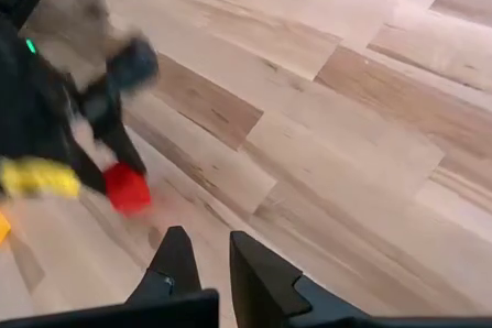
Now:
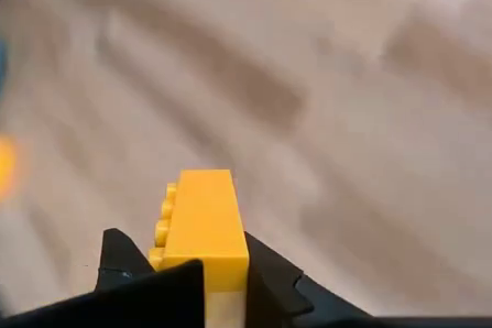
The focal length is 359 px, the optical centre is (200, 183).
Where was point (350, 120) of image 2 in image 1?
[293, 127]
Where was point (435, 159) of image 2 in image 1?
[360, 151]
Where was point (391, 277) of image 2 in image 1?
[333, 253]
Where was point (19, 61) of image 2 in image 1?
hidden
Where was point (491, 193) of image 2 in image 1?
[404, 173]
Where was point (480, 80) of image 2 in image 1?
[386, 91]
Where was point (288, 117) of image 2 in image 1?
[245, 129]
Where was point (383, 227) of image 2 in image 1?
[324, 210]
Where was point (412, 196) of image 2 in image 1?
[345, 182]
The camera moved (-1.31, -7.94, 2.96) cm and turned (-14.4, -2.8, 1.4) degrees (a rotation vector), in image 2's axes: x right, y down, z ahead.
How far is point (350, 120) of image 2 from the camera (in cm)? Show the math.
In image 1: (293, 127)
Lens distortion: small
Without the rotation = (293, 127) rotated by (14.4, 2.8, -1.4) degrees = (317, 24)
Disparity in y = 24 - 120 = -96 px
Pixels from centre = 24 - 183 = -159 px
Depth = (focal length × move down - pixels from centre × move ahead) / disparity = (359 × (-7.94) - (-159) × 2.96) / (-96) = (-2850.46 - (-470.64)) / (-96) = -2379.82 / (-96) = 24.8 cm
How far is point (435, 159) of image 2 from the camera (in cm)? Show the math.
In image 1: (360, 151)
Lens distortion: small
Without the rotation = (360, 151) rotated by (14.4, 2.8, -1.4) degrees = (390, 49)
Disparity in y = 49 - 159 = -110 px
Pixels from centre = 49 - 183 = -134 px
Depth = (focal length × move down - pixels from centre × move ahead) / disparity = (359 × (-7.94) - (-134) × 2.96) / (-110) = (-2850.46 - (-396.64)) / (-110) = -2453.82 / (-110) = 22.3 cm
